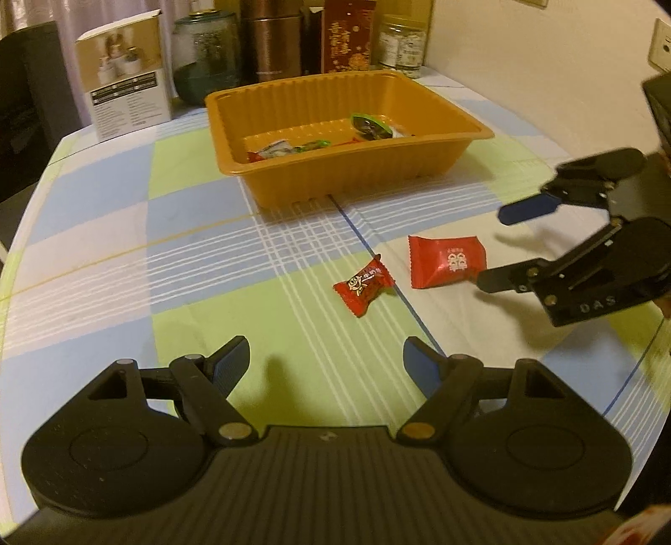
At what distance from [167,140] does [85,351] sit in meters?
0.310

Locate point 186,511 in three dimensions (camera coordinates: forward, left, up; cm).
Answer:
(3.5, 2.3, -4.0)

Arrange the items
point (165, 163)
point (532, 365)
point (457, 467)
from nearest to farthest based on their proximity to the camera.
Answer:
point (457, 467)
point (532, 365)
point (165, 163)

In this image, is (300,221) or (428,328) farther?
(300,221)

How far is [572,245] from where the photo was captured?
0.266 m

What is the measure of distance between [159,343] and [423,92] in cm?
39.4

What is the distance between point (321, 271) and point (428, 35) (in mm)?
736

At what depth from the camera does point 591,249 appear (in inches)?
5.01

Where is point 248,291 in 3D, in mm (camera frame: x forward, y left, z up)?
(221, 57, -19)

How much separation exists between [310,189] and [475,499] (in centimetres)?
26.0

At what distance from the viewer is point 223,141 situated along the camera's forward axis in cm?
24.1

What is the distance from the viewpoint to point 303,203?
0.287m

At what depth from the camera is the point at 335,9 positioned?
16.15 inches

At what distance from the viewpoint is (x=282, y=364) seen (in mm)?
186

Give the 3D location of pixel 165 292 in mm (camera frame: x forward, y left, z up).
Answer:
(215, 123, -21)

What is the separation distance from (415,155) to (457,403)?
0.251 m

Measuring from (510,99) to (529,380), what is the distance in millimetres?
639

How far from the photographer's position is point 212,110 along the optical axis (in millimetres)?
292

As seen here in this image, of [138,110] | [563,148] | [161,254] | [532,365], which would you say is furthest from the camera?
[563,148]

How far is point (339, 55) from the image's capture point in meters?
0.487

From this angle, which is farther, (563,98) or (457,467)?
(563,98)

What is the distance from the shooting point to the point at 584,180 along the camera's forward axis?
6.51 inches
